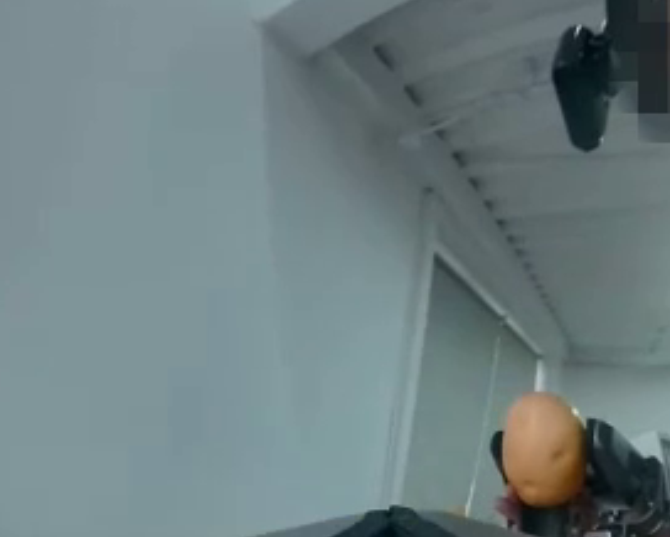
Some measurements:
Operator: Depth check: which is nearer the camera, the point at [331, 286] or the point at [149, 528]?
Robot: the point at [149, 528]
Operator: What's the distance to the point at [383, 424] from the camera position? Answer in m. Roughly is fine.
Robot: 1.6 m
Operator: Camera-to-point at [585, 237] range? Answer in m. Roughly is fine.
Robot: 2.4 m
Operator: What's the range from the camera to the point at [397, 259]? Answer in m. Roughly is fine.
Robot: 1.8 m
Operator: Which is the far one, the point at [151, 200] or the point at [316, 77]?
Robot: the point at [316, 77]
